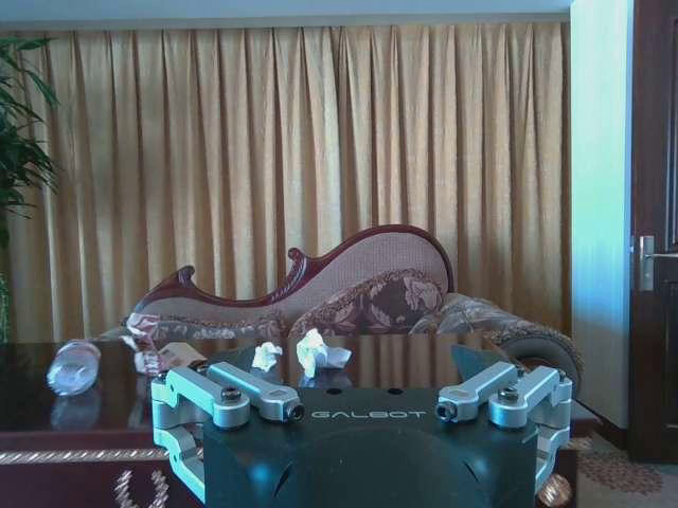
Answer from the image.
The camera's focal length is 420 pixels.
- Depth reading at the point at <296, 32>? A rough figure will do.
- 2.6m
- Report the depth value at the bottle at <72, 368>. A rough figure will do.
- 0.6m
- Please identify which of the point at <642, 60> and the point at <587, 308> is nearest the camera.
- the point at <642, 60>
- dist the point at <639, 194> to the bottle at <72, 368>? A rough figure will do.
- 2.1m
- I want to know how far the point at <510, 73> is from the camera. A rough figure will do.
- 2.7m
